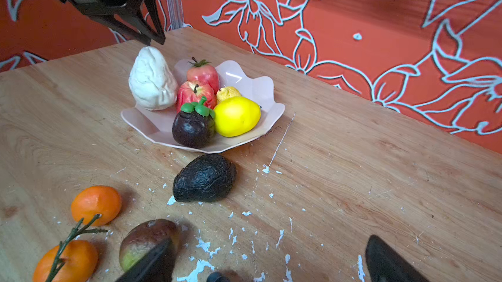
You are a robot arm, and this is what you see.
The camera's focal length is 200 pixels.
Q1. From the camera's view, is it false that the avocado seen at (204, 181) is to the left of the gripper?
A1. no

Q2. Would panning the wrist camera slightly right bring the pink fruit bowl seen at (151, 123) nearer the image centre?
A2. no

